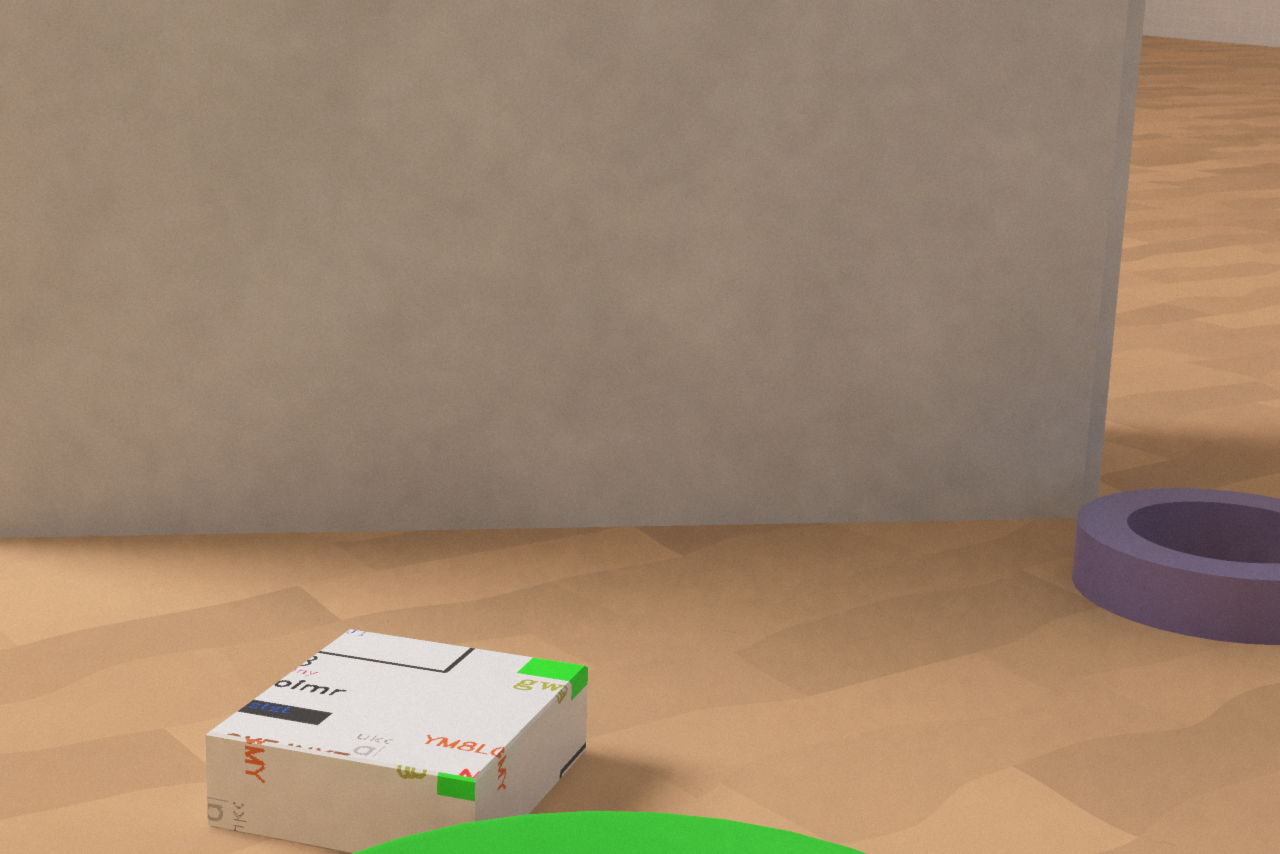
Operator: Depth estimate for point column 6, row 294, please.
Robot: 739 millimeters
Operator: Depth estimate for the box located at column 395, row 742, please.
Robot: 521 millimeters
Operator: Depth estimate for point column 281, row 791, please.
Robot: 520 millimeters
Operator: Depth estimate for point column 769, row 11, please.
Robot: 757 millimeters
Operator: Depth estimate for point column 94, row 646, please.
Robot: 656 millimeters
